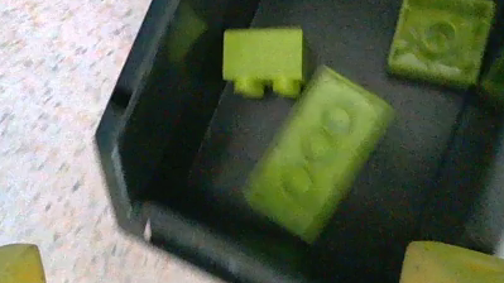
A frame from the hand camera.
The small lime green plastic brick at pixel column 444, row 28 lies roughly 0.142 m from the fingertips.
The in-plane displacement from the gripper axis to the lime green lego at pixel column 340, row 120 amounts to 0.049 m right and 0.029 m down.
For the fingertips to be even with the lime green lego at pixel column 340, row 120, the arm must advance 0.105 m.
